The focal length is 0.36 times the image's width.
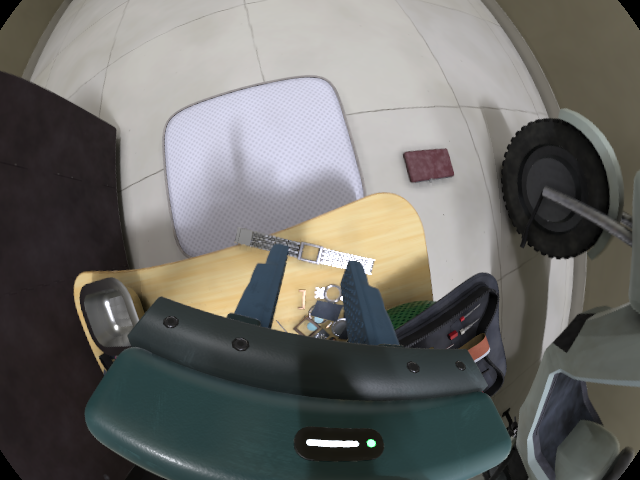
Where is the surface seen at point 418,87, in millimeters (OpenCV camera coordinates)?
(306, -474, 563)

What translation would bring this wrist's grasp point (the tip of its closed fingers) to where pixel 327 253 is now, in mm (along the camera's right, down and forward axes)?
(12, -1, 122)

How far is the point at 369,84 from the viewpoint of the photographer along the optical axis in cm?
54.7

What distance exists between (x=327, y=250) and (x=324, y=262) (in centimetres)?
1.5

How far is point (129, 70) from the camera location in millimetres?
459

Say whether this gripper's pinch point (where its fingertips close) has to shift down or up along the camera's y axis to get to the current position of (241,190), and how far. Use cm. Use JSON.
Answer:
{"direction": "up", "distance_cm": 12.4}

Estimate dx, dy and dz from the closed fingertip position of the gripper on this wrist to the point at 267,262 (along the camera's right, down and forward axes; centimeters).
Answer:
(-2.5, -0.5, -3.1)

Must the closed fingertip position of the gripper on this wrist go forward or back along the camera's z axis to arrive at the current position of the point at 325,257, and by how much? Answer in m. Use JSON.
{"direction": "forward", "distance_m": 0.122}

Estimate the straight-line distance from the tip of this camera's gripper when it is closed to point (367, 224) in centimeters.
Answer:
14.7

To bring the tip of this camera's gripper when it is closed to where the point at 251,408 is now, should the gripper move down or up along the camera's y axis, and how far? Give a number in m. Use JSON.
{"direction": "down", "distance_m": 0.018}

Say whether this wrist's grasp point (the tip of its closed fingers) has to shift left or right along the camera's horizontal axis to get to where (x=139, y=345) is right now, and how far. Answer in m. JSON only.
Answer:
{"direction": "left", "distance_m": 0.043}

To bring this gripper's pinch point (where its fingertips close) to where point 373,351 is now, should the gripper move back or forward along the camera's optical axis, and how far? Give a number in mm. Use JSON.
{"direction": "back", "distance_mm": 89}

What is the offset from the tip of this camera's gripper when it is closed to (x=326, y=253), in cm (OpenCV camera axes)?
(1.1, -0.1, 12.2)

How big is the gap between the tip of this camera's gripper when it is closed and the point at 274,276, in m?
0.046

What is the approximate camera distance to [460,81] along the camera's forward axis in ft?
1.898

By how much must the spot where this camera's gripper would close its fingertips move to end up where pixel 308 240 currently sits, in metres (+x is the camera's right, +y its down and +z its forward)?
(-0.011, -0.016, 0.122)

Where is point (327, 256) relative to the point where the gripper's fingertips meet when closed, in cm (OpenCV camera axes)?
(1.2, 0.3, 12.2)

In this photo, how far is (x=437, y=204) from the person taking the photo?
580mm
